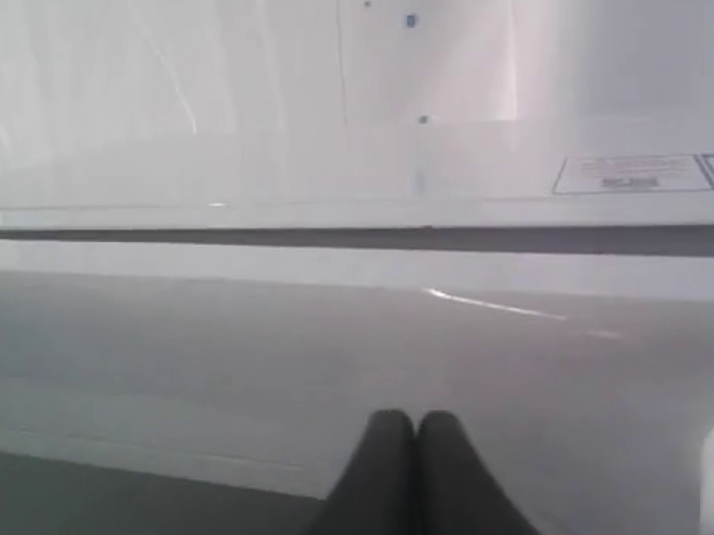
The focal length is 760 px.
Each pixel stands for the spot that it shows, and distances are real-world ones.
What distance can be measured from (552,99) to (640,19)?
3.23 inches

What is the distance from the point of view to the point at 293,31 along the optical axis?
631mm

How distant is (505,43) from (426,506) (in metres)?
0.535

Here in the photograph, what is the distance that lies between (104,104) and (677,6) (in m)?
0.493

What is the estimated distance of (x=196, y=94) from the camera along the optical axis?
0.679 m

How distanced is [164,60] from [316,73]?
143mm

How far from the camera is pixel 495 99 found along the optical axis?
23.31 inches

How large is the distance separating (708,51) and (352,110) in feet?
0.902

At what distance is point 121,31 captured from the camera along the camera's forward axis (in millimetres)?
685

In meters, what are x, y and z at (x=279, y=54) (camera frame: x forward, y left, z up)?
(0.641, 0.064, 0.177)

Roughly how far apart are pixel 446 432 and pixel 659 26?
51.4cm

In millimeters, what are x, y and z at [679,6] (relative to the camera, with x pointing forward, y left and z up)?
(529, -228, 184)

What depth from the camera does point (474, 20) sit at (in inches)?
22.81

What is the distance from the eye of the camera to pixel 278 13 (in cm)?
63.1

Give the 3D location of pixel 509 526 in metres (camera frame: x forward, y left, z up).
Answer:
(0.082, -0.017, -0.028)

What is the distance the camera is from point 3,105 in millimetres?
750

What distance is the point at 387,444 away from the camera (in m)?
0.102

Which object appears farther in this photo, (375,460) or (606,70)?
(606,70)

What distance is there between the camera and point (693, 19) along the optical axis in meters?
0.529
